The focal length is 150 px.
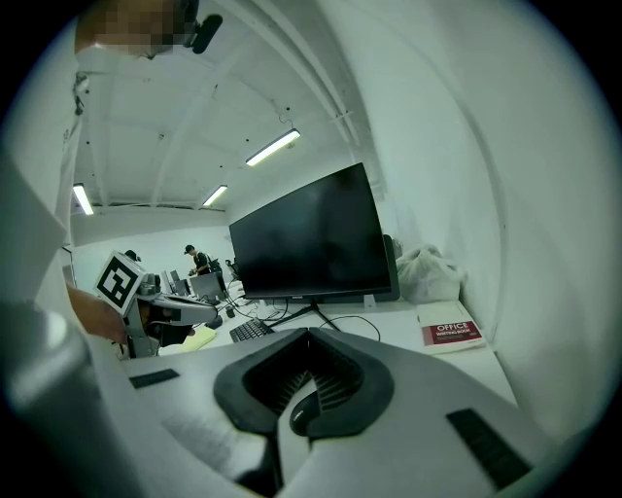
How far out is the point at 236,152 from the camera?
2535 mm

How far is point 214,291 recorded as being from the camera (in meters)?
1.007

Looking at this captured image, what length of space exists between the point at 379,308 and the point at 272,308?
49.2cm

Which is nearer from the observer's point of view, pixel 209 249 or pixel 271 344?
pixel 271 344

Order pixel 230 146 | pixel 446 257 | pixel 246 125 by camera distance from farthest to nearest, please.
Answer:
pixel 230 146 → pixel 246 125 → pixel 446 257

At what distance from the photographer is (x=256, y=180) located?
351.0 cm

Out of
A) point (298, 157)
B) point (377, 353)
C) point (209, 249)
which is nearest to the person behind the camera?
point (377, 353)

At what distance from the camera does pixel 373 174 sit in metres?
2.516

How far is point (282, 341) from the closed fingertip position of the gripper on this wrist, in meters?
0.024

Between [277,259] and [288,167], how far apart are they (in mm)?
3299

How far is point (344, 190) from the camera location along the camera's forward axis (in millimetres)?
374

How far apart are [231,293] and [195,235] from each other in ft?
12.447

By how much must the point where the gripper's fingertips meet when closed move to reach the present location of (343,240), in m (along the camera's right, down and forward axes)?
(0.096, -0.086, 0.290)

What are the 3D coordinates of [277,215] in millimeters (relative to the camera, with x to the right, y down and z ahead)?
(-113, -125, 477)

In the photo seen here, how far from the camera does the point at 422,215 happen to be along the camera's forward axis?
2.484 ft

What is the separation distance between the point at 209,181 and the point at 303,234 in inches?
161.52

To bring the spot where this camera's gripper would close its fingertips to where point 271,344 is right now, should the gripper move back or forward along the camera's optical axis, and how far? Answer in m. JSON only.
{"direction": "back", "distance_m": 0.026}

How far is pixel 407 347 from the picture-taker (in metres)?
0.261

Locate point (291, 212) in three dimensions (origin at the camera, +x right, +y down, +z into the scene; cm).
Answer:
(-6.3, -12.8, 45.2)

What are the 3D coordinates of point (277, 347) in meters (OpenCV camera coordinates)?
(-0.020, 0.057, 0.078)

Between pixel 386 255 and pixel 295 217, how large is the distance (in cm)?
28.4

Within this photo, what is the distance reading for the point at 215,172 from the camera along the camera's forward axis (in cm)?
289.8

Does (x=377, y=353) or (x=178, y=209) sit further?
(x=178, y=209)

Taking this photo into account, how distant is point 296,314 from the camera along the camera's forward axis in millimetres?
553

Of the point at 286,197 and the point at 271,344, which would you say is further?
the point at 286,197

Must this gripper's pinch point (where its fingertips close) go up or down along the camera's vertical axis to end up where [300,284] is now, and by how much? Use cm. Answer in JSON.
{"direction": "down", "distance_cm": 5.2}

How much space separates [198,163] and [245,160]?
3.410 ft
